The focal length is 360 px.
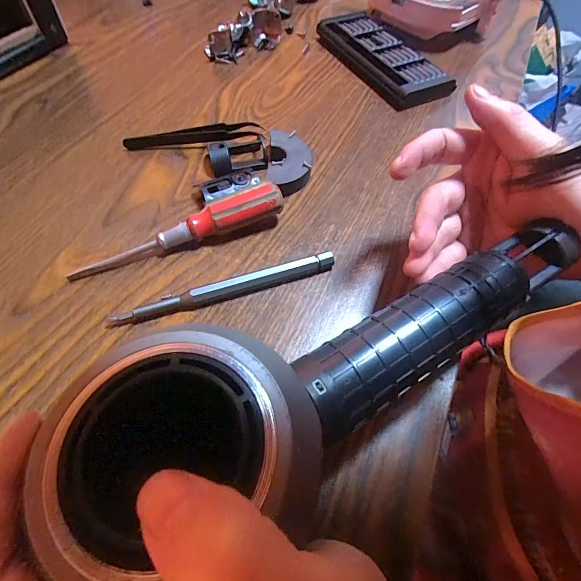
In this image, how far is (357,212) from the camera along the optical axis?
0.264 meters

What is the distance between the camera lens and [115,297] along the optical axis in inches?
8.57

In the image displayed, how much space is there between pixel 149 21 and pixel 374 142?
0.283 metres

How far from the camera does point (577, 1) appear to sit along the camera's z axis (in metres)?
1.149

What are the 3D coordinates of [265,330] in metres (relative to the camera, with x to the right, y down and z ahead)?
(-0.015, 0.024, 0.210)

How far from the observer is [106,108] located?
0.310 metres

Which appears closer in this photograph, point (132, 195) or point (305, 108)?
point (132, 195)

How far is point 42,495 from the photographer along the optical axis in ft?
0.251

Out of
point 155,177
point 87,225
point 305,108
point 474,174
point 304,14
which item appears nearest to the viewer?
point 474,174

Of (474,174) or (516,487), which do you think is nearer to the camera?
(474,174)

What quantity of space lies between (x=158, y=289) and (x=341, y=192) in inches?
5.98

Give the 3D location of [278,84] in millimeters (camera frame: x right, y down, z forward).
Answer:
(-12, -201, 350)

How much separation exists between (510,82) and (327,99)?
19.1cm

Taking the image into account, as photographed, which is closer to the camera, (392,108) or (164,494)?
(164,494)

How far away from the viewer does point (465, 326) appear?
155mm

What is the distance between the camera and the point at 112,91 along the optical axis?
31.9 centimetres

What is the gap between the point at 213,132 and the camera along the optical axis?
11.41 inches

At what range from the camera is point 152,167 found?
0.280 metres

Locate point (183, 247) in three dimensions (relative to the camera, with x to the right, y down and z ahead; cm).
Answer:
(-7.1, -2.9, 23.8)

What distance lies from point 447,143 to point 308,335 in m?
0.129

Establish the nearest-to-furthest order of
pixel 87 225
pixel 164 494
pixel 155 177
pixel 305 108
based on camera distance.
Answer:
pixel 164 494
pixel 87 225
pixel 155 177
pixel 305 108

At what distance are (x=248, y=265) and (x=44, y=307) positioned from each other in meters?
0.123

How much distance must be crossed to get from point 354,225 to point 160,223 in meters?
0.137
